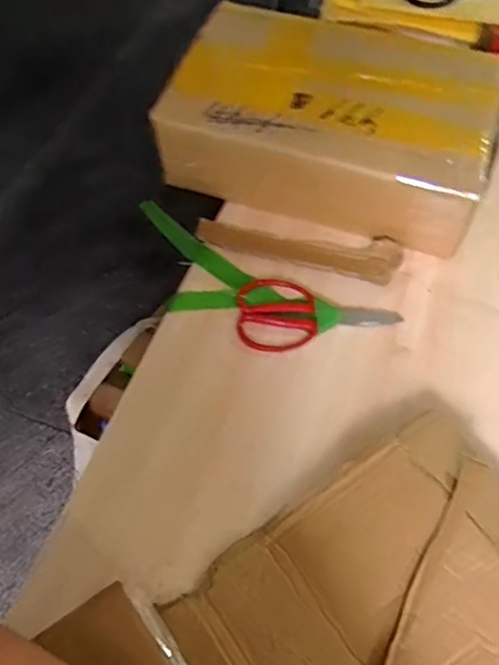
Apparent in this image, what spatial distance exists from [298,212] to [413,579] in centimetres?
45.9

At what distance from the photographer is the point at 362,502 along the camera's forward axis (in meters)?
0.568

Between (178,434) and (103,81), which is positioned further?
(103,81)

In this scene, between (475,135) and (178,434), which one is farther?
(475,135)

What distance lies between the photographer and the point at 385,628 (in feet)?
1.701

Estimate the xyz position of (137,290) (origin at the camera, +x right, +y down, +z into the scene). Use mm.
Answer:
(-311, -115, 1711)

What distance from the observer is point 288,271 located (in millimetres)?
753

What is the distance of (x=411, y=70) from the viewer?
791 millimetres

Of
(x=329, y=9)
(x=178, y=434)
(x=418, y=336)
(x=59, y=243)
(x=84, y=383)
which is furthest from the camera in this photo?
(x=59, y=243)

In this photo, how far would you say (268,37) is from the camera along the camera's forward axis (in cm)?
84.0

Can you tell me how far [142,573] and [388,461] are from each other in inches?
9.87

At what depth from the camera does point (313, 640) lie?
521mm

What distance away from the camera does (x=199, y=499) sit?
1.895ft

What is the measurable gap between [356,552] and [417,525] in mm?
61

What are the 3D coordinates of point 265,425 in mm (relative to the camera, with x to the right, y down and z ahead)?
(16, 98, 632)

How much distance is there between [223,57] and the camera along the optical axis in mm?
803

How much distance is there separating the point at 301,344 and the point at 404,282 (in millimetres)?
160

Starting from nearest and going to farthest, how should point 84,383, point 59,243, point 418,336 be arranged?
point 418,336 < point 84,383 < point 59,243

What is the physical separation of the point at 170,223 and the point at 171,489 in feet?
1.126

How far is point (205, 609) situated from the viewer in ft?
1.731

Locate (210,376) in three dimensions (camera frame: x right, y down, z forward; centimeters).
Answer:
(-4.2, 4.8, 66.0)

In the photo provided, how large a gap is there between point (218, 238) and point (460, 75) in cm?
36.3

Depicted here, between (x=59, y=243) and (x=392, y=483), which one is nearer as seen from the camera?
(x=392, y=483)
